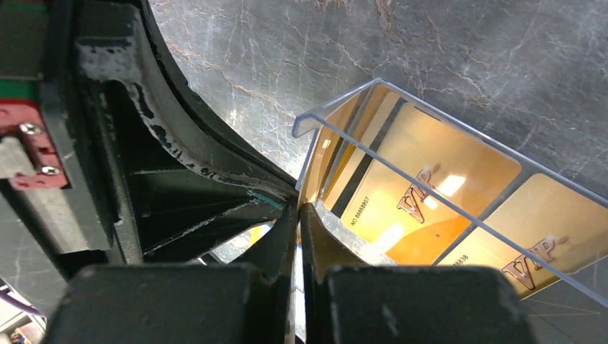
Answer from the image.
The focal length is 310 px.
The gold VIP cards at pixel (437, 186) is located 7 cm from the end effector's fingertips.
